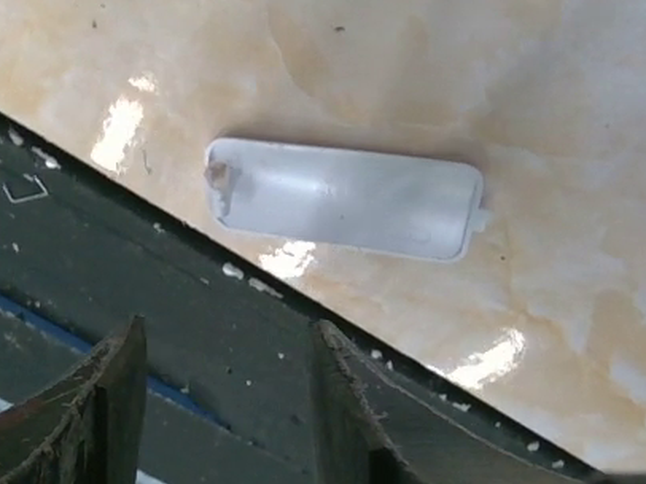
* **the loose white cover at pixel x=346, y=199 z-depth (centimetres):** 15.7
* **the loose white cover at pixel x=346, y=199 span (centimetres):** 6.4
